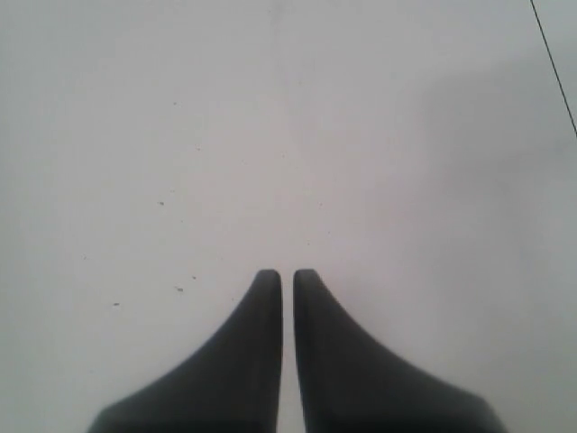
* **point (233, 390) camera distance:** 6.0 cm
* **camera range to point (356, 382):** 6.3 cm
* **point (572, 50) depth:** 24.6 cm
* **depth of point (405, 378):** 6.6 cm
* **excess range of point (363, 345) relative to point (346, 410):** 2.3 cm
